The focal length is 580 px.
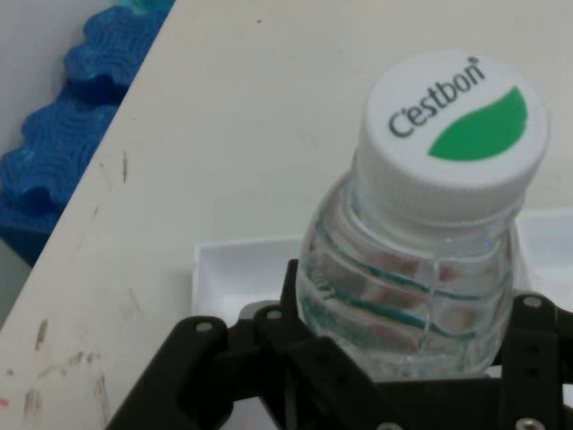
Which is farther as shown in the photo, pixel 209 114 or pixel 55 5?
pixel 55 5

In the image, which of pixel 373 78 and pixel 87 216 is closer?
pixel 87 216

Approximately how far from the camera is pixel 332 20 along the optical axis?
0.573 meters

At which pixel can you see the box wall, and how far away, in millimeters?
(240, 267), 379 millimeters

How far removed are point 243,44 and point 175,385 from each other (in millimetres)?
489

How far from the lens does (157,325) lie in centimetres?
41.8

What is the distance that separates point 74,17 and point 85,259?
33.8cm

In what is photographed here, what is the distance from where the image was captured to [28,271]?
26.78 inches

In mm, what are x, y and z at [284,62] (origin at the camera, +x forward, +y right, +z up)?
(548, -2, 143)

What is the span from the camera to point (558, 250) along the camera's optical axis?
0.382 meters

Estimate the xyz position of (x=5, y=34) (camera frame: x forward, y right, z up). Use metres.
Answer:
(0.575, -0.274, 0.177)

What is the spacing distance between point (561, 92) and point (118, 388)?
422 millimetres

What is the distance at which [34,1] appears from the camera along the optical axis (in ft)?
1.984

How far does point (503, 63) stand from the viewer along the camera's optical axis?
0.521 metres

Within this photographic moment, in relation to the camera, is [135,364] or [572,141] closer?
[135,364]

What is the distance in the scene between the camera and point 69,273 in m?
0.446

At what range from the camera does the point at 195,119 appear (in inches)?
20.43

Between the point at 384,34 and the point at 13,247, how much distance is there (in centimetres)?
44.5

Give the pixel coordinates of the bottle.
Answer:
[420, 267]
